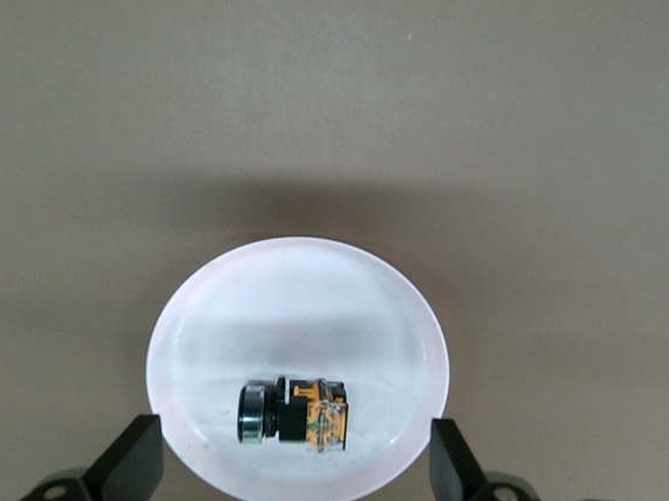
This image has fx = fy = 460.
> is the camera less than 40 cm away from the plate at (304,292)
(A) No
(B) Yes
B
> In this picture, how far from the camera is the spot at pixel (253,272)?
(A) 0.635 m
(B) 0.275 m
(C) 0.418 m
B
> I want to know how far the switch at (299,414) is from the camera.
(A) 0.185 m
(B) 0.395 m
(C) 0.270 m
C
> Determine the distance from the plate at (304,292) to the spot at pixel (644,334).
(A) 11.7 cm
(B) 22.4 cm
B
